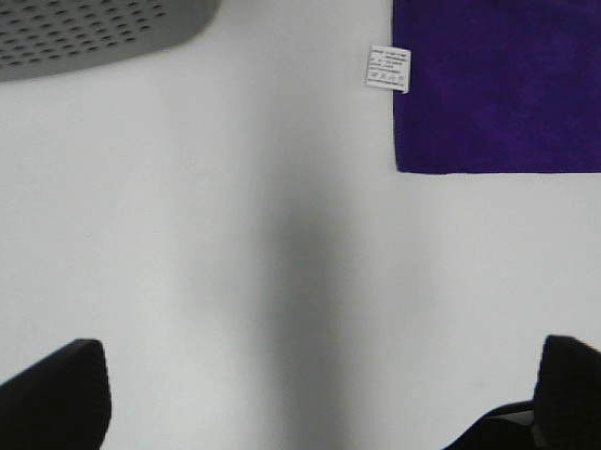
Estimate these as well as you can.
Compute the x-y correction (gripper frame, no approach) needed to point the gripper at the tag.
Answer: 0.047 meters right, 0.051 meters up.
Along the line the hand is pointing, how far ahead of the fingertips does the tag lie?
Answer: 0.265 meters.
